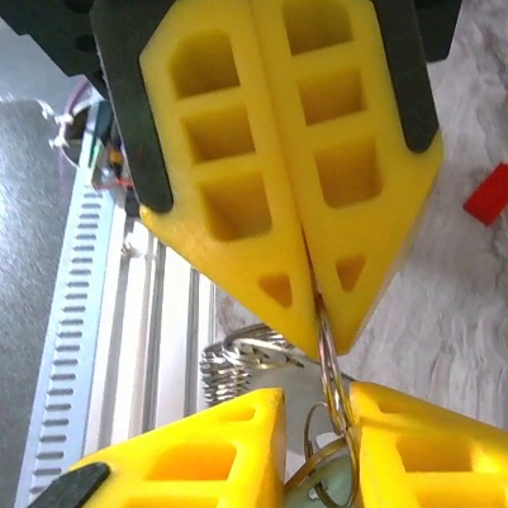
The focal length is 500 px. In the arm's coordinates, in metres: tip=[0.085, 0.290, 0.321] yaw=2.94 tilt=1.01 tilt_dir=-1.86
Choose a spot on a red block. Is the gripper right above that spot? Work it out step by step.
Red block: at (501, 186)
Where the gripper would land: (317, 409)
Gap right in the picture ~ 0.223 m
Gap up in the picture ~ 0.267 m
Picture right, in the arm's axes = (cos(yaw), sin(yaw)) = (cos(2.94), sin(2.94)) = (-0.980, 0.200)
Picture up, in the arm's axes = (-sin(yaw), cos(yaw)) = (-0.200, -0.980)
Move = gap right * picture right + gap up * picture up = 0.223 * (-0.980, 0.200) + 0.267 * (-0.200, -0.980) = (-0.272, -0.217) m
New position = tip + move = (0.085, 0.290) + (-0.272, -0.217) = (-0.187, 0.073) m
Length of the move = sqrt((-0.272)**2 + (-0.217)**2) = 0.348 m
Lined up (within 0.02 m)? 0.348 >= 0.02, so no
